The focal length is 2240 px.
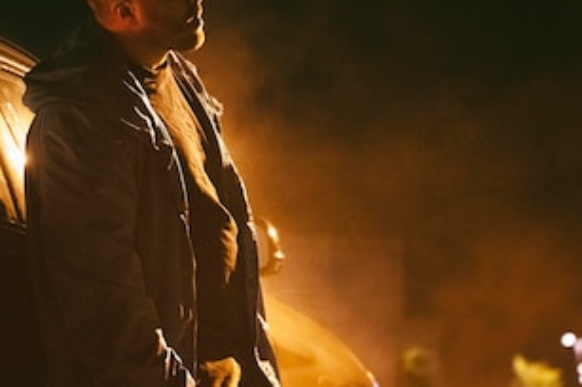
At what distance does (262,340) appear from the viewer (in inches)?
207

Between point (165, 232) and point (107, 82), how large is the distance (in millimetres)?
347

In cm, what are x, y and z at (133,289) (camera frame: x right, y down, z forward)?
(-33, 20, 465)

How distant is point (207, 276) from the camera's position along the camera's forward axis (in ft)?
16.6

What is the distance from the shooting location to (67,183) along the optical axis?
4709mm

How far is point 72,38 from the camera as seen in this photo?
502 cm

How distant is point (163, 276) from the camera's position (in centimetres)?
481

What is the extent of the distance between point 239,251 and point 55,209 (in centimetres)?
58

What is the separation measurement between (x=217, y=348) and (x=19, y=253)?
502mm

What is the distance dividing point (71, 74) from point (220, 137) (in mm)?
599

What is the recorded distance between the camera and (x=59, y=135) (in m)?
4.74

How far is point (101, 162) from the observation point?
15.5 feet

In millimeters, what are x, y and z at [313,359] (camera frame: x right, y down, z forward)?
(66, 481, 6487)

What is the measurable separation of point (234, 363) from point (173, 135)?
1.75ft

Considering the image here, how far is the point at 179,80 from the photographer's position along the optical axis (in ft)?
17.4

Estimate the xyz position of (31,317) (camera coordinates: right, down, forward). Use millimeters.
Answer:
(-580, 277, 4974)

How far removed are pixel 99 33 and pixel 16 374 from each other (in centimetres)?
78

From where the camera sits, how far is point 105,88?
15.8 feet
